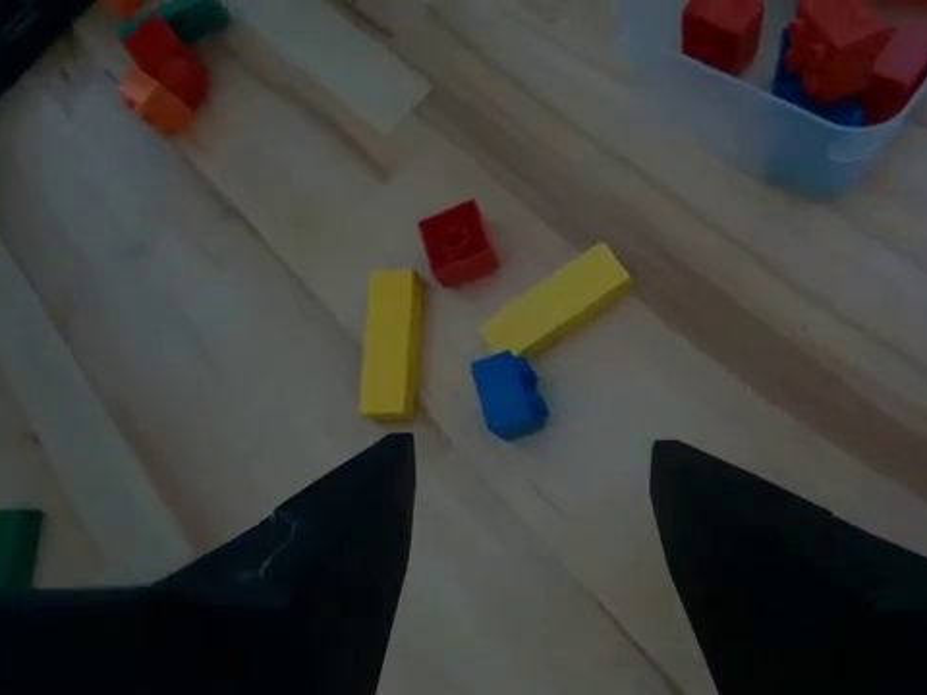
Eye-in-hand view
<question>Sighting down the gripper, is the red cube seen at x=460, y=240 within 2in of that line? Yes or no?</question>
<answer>yes</answer>
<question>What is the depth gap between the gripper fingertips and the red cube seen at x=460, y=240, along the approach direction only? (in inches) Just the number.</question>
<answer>8.5</answer>
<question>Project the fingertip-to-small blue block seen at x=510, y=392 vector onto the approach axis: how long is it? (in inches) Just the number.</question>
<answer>5.9</answer>
